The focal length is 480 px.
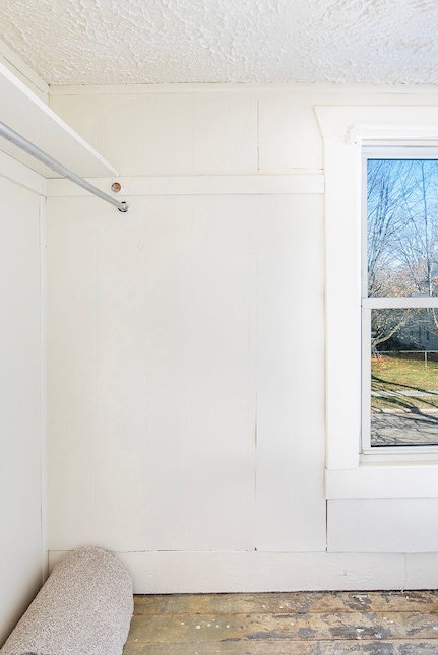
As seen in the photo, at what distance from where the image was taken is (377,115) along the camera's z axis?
1987mm

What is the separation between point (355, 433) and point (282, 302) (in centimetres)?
63

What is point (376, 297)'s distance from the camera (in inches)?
84.3

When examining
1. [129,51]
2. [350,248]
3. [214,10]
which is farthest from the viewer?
[350,248]

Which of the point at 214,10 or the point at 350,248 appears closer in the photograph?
the point at 214,10

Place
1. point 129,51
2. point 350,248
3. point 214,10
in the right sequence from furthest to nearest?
1. point 350,248
2. point 129,51
3. point 214,10

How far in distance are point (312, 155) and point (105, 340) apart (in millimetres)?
1189

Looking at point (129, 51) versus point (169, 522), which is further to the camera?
point (169, 522)

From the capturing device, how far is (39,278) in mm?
2009

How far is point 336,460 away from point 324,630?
61 centimetres

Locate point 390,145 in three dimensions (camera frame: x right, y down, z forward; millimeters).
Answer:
(763, -810, 2066)

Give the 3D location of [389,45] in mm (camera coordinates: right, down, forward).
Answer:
(621, -1029, 1662)

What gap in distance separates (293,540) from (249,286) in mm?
1099

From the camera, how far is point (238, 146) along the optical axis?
2.01 meters

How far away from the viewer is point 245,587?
2.16 m

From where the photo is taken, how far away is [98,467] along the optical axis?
7.01ft

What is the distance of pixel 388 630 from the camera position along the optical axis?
6.31 feet

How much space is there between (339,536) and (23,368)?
58.2 inches

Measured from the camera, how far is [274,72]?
6.20ft

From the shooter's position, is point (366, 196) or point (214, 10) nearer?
point (214, 10)

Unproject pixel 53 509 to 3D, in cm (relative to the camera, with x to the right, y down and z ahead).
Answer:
(-70, 76, 215)

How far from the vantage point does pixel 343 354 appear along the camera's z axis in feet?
6.74

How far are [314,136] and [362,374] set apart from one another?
1.06 m
